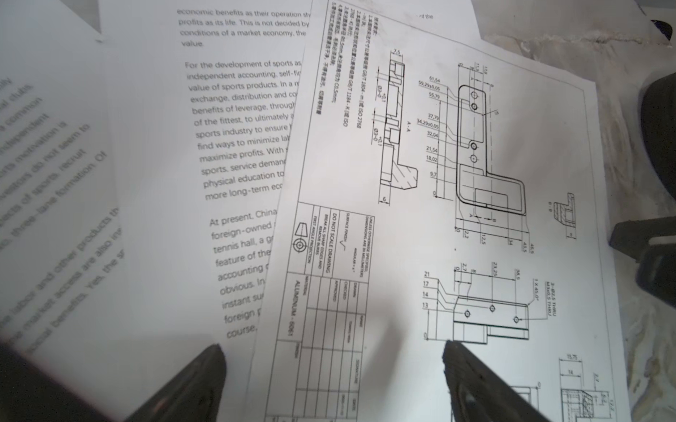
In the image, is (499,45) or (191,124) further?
(499,45)

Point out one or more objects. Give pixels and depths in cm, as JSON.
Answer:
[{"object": "drawing sheet", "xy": [442, 218], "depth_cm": 13.1}]

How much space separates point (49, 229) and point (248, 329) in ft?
0.27

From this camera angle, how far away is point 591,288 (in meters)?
0.15

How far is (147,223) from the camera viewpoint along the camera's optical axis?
0.315ft

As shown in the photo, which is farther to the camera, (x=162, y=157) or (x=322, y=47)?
(x=322, y=47)

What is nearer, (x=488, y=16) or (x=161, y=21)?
(x=161, y=21)

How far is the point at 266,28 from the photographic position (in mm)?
126

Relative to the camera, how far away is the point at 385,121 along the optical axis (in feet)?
0.44

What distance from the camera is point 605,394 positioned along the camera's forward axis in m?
0.14

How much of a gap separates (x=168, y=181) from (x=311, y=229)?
6.3 cm

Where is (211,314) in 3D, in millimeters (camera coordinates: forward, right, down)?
(95, -51, 39)

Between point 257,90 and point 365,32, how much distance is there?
72 mm

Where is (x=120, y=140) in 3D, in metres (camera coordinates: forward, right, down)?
(0.099, -0.090, -0.027)

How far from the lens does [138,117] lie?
0.338 ft

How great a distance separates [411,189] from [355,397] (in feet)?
0.31

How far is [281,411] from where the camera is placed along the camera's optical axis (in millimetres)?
95

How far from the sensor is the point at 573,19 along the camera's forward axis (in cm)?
19.6
